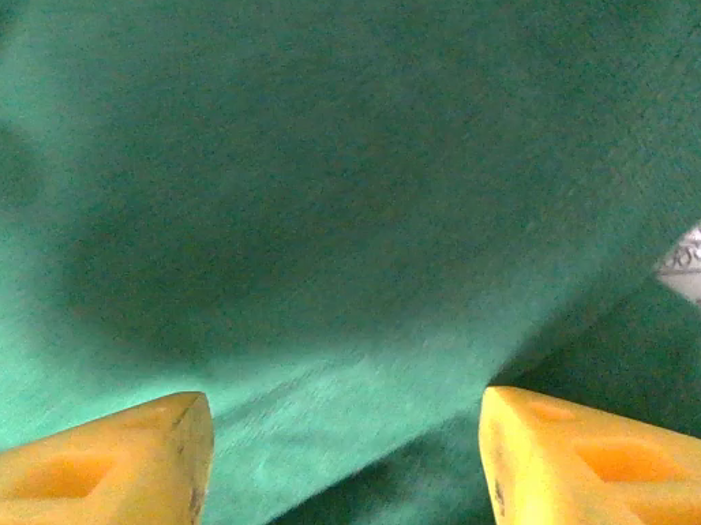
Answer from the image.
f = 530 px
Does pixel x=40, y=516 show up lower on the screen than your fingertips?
yes
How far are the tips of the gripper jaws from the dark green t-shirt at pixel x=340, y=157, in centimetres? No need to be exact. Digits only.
4
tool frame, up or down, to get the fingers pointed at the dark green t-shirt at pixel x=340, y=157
up
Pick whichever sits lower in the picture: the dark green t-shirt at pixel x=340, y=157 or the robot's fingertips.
the robot's fingertips
